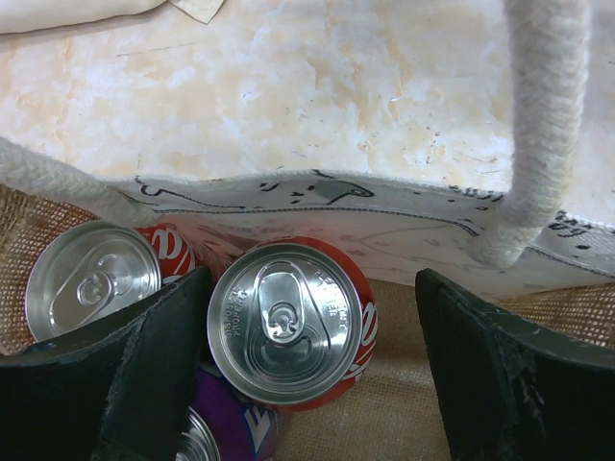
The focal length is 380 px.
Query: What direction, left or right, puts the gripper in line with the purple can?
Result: left
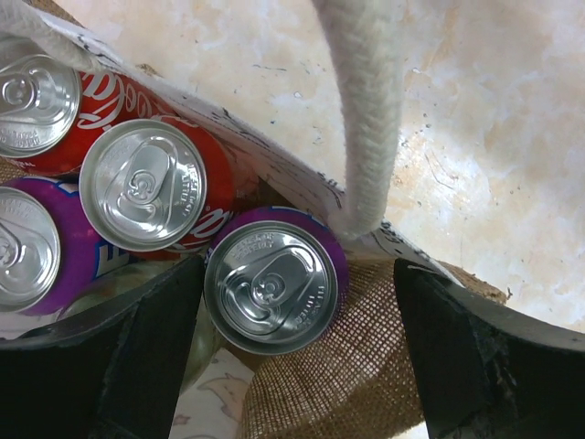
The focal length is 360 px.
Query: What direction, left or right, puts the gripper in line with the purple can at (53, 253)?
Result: left
